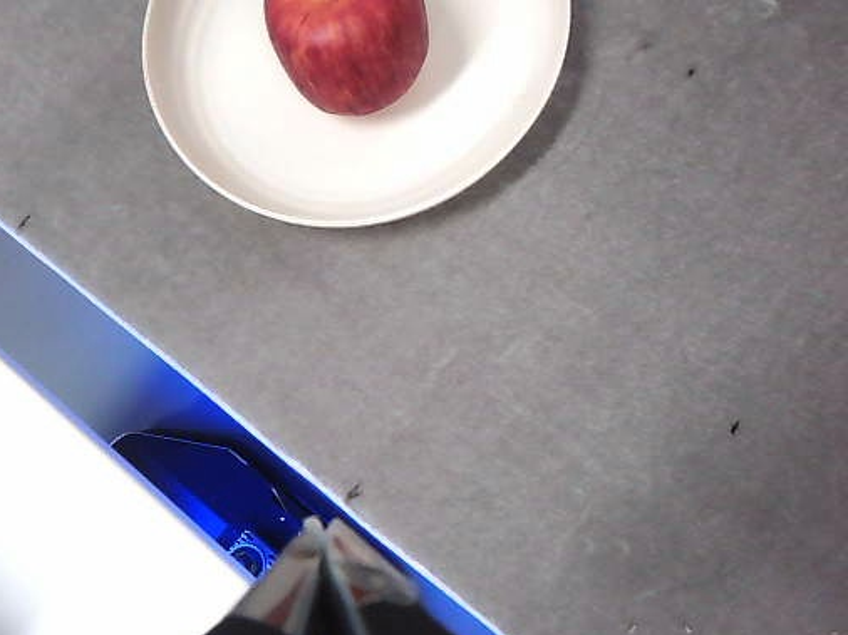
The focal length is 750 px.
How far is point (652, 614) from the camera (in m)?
0.309
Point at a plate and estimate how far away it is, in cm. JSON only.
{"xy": [287, 160], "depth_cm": 36.7}
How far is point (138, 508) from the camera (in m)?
0.358
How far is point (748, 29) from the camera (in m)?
0.347
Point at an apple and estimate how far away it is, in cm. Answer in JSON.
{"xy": [354, 54], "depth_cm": 31.6}
